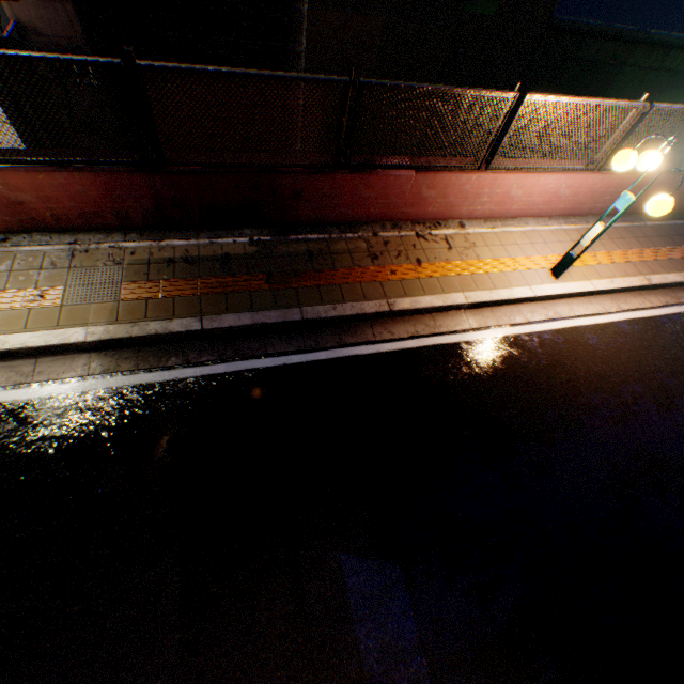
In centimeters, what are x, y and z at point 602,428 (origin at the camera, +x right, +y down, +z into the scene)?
(385, 127, 506)

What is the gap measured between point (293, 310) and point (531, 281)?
4.37 m

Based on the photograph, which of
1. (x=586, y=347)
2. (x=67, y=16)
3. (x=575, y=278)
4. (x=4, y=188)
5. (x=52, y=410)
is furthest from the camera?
(x=67, y=16)

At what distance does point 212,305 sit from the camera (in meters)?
4.87

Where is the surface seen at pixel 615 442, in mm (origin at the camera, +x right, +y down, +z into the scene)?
(3961, 1465, 4961)

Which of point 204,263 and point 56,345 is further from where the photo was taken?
point 204,263

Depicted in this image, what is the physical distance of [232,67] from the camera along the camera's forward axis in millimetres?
5219

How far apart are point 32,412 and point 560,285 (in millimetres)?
8157

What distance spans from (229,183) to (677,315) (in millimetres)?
8563

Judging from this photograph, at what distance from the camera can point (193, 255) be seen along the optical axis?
5297mm

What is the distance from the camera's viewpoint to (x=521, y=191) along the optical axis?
21.4 feet

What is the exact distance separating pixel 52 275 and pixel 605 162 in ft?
30.6

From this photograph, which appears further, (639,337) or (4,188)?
(639,337)

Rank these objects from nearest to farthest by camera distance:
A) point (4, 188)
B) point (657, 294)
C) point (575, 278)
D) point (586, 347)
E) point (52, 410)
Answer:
point (52, 410) → point (4, 188) → point (586, 347) → point (575, 278) → point (657, 294)

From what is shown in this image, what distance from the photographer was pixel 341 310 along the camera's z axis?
5.18 m

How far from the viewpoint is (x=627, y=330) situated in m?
6.24

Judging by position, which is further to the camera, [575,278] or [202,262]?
[575,278]

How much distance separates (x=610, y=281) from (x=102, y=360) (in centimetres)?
865

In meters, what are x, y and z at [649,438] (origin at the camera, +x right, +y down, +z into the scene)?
(4.57, 1.44, 5.09)

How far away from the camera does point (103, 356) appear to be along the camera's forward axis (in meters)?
4.43

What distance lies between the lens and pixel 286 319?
495cm

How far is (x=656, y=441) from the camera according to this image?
16.7 ft

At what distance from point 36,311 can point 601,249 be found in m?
9.80
